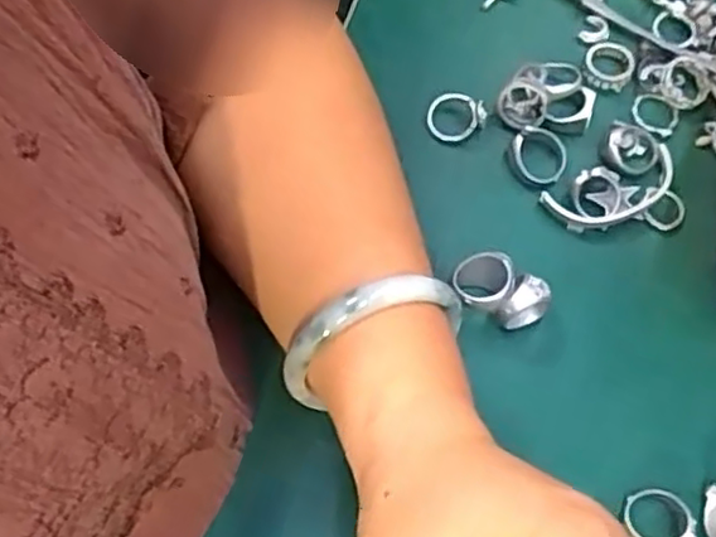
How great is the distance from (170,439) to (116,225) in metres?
0.069

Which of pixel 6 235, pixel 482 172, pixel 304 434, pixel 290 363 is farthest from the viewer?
pixel 482 172

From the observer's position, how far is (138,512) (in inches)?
10.34

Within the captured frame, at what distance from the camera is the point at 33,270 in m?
0.200

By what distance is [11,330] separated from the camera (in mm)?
198

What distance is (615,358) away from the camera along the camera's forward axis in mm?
338

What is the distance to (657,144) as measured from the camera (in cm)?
36.9

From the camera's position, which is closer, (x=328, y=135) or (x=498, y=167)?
(x=328, y=135)

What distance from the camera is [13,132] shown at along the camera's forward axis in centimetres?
19.3

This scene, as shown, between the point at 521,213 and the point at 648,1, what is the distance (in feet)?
0.433

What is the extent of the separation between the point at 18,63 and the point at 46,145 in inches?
0.79

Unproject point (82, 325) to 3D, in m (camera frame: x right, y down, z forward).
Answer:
(-0.073, 0.015, 0.212)

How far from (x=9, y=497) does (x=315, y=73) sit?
0.175 metres

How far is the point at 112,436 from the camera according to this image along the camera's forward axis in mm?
225

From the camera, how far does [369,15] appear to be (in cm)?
39.5

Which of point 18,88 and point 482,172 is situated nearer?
point 18,88

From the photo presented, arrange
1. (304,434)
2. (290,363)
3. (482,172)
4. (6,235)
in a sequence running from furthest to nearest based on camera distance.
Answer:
(482,172), (304,434), (290,363), (6,235)

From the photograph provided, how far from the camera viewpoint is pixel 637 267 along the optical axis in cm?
35.2

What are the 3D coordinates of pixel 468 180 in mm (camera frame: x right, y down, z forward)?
(50, -40, 363)

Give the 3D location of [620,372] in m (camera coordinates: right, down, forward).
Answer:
(0.112, 0.044, 0.335)

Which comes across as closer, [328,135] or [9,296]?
[9,296]

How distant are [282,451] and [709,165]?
0.235 meters

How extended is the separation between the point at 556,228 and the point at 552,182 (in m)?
0.021
